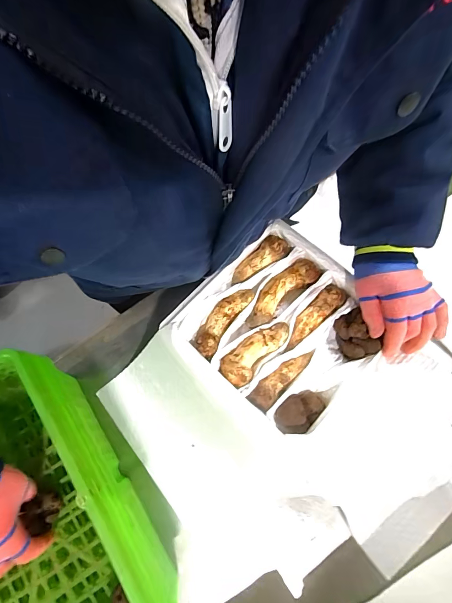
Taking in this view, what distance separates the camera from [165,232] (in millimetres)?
234

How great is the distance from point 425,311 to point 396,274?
0.181 ft

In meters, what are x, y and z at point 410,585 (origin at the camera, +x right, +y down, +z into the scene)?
(0.212, 0.332, 0.370)

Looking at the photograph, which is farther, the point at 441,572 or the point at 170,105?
the point at 441,572

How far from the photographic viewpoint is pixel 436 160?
35.4cm

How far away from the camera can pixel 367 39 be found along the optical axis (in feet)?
0.523

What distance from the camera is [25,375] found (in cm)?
30.4

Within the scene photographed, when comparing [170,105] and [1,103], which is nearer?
[1,103]

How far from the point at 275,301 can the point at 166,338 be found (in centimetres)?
14.8

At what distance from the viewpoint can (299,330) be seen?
41.3cm

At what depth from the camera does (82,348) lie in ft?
1.574

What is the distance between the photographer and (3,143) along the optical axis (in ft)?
0.452

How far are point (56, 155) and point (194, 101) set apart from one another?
0.076 m

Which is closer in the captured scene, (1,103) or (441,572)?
(1,103)

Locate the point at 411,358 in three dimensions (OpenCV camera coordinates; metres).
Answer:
(0.228, 0.073, 0.413)

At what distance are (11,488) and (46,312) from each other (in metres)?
0.946

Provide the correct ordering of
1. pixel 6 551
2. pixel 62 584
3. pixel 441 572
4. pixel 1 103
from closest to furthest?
pixel 1 103 → pixel 6 551 → pixel 62 584 → pixel 441 572

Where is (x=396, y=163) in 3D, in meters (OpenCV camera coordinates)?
(0.172, -0.140, 0.351)

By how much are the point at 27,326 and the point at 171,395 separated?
900 millimetres

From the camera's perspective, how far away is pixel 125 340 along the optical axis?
48.7 cm

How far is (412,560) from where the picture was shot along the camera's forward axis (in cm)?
40.5

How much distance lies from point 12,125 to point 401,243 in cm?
36.6

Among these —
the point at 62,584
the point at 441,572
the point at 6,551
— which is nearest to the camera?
the point at 6,551
